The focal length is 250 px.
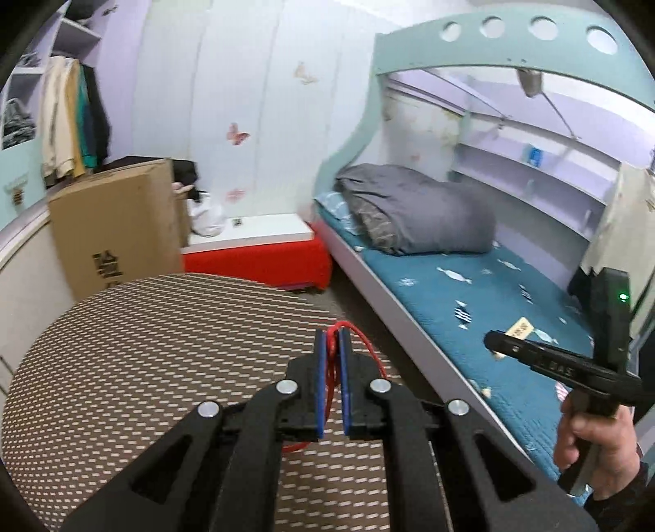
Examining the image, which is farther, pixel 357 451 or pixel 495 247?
pixel 495 247

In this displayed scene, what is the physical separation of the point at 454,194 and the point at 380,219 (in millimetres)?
516

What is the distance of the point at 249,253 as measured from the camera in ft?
3.895

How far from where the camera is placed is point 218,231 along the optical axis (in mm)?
1196

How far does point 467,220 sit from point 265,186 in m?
1.148

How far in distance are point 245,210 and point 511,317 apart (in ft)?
4.885

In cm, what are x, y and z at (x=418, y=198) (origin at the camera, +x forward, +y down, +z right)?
(113.3, -36.3, 43.1)

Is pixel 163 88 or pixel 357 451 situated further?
pixel 163 88

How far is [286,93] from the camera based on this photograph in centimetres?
111.6

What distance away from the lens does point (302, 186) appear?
1475mm

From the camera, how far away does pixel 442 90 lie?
1.320 meters

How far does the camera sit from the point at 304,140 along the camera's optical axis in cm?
131.5

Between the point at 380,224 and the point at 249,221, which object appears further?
the point at 249,221

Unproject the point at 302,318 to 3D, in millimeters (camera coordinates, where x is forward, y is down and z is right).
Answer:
(330, 60, -35)

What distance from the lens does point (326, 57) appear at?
1.049 m

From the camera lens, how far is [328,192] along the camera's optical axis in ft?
4.890

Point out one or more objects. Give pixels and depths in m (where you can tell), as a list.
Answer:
- dotted table [123, 368]: 0.206 m
- red string [369, 348]

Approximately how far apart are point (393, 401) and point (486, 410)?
2.262 ft
